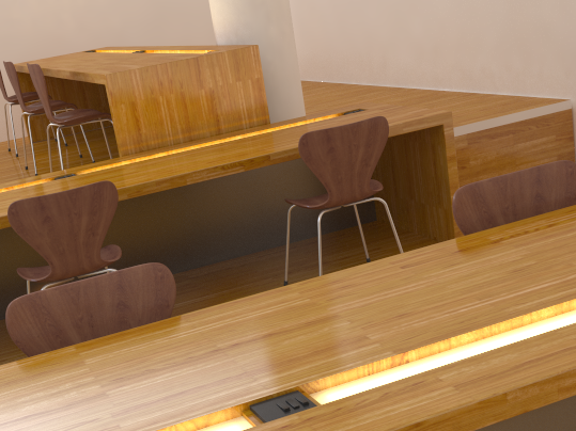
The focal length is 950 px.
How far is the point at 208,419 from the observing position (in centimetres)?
154

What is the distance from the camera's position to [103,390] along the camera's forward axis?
170 cm

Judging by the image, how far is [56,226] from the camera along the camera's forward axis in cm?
325

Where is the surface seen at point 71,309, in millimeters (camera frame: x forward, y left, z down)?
(2092, 486, 212)

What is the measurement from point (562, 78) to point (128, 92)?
8.11ft

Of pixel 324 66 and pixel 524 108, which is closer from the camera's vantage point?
pixel 524 108

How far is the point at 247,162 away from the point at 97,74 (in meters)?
1.07

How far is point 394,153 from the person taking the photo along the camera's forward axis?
460cm

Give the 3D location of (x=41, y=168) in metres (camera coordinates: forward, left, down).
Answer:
(5.97, 1.57, -0.30)

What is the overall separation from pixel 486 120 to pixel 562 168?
8.76ft

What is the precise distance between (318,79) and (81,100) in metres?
2.08

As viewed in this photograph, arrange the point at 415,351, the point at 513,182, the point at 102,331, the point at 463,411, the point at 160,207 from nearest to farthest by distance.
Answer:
1. the point at 463,411
2. the point at 415,351
3. the point at 102,331
4. the point at 513,182
5. the point at 160,207

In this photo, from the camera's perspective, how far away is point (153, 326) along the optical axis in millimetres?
1997

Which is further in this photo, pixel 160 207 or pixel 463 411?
pixel 160 207

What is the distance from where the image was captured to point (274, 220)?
15.4ft

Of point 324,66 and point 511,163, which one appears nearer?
point 511,163

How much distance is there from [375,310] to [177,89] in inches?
109

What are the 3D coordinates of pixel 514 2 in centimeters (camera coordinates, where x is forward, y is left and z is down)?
(561, -130, -122)

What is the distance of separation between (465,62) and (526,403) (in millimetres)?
4931

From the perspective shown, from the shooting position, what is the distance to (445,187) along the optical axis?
4.25m

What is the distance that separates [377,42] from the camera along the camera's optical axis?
23.5 ft

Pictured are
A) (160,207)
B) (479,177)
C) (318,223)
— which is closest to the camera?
(318,223)

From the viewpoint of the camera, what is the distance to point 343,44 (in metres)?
7.68
